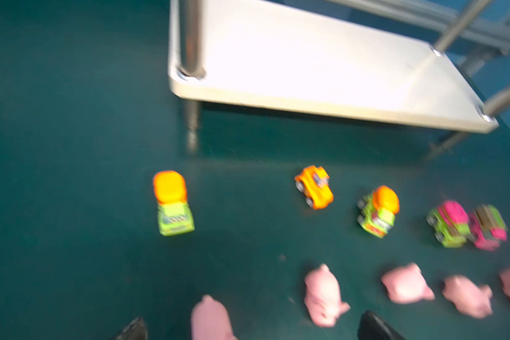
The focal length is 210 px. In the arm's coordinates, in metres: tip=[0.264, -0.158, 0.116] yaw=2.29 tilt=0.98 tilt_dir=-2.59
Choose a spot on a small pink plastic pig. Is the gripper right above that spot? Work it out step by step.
Small pink plastic pig: at (214, 339)
Where the gripper would land: (222, 324)
Error right in the image ≈ -0.006 m
Error up in the image ≈ -0.010 m
Image right, in the arm's axes = (cos(yaw), sin(yaw)) = (cos(2.29), sin(2.29)) = (-0.659, 0.752)
Image up, in the arm's axes = (-sin(yaw), cos(yaw)) = (-0.752, -0.659)
Move = error right × image right + error up × image up = -0.006 × (-0.659, 0.752) + (-0.010) × (-0.752, -0.659) = (0.011, 0.002) m
Target = tip + move = (0.264, -0.158) + (0.011, 0.002) = (0.275, -0.156) m
Distance to move = √(0.011² + 0.002²) = 0.011 m
Lined up (within 0.02 m)? 0.011 < 0.02, so yes
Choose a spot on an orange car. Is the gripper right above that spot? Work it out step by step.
Orange car: at (312, 179)
Where the gripper would land: (222, 324)
Error right in the image ≈ 0.098 m
Error up in the image ≈ 0.139 m
Image right, in the arm's axes = (cos(yaw), sin(yaw)) = (cos(2.29), sin(2.29)) = (-0.659, 0.752)
Image up, in the arm's axes = (-sin(yaw), cos(yaw)) = (-0.752, -0.659)
Move = error right × image right + error up × image up = 0.098 × (-0.659, 0.752) + 0.139 × (-0.752, -0.659) = (-0.169, -0.018) m
Target = tip + move = (0.264, -0.158) + (-0.169, -0.018) = (0.095, -0.176) m
Distance to move = √((-0.169)² + (-0.018)²) = 0.170 m
Lined up (within 0.02 m)? 0.170 ≥ 0.02, so no
